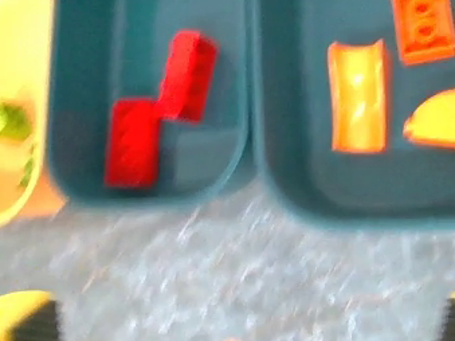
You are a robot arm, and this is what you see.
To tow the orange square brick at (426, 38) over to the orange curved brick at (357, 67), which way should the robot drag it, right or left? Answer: left
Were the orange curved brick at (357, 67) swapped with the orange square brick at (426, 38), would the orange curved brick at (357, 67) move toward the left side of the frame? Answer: no
